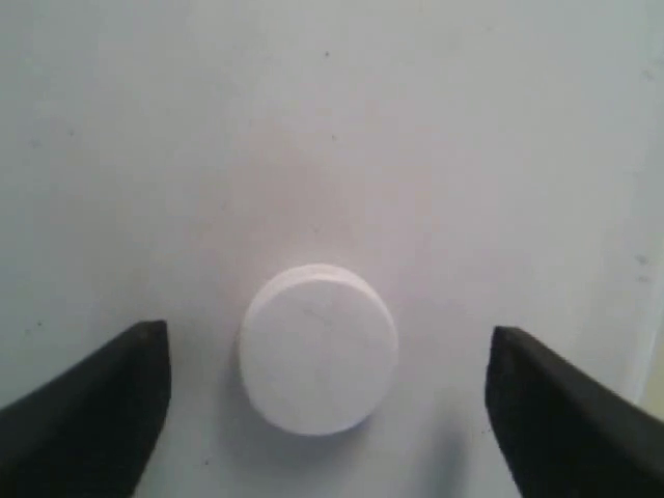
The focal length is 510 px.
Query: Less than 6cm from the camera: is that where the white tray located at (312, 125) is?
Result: No
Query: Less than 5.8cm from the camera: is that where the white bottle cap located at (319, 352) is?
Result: No
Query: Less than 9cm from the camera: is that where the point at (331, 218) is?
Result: No
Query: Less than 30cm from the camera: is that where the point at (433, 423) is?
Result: Yes
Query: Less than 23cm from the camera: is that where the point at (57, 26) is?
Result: Yes
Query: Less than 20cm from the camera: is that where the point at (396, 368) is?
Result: Yes
